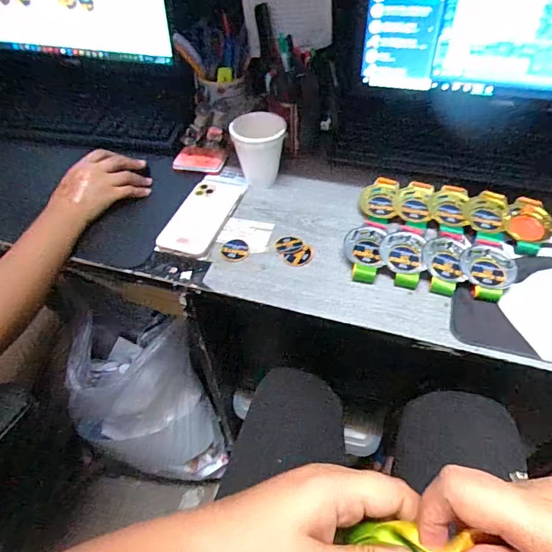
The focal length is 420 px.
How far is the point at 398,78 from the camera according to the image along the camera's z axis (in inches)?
24.71

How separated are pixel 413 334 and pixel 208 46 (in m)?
0.544

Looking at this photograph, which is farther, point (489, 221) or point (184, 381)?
point (184, 381)

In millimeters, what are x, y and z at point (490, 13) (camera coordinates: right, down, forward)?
(282, -344, 546)

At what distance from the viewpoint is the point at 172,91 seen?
72.7 cm

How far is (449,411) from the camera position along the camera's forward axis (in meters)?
0.549

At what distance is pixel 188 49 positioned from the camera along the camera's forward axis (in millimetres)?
666

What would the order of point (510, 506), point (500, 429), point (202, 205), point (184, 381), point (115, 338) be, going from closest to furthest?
point (510, 506), point (500, 429), point (202, 205), point (184, 381), point (115, 338)

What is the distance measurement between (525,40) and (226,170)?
1.478 feet

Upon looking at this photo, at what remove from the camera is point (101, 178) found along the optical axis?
2.046 feet

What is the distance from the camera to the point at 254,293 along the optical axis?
19.59 inches

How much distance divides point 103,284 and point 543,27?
77.3cm

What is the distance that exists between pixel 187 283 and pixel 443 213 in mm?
347

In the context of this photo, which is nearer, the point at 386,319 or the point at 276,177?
the point at 386,319

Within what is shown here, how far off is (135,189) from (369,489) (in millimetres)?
541

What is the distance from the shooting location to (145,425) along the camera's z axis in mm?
797

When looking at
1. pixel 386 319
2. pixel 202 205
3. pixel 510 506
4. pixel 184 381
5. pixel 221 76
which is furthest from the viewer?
pixel 184 381

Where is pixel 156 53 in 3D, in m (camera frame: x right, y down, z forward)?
(-0.210, -0.392, 0.734)

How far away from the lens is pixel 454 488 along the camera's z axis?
19.0 cm

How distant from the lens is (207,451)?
0.900 metres

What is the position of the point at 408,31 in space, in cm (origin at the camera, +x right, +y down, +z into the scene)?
(18.7, -34.5, 58.7)

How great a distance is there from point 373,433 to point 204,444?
0.360m

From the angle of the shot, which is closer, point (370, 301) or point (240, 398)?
point (370, 301)
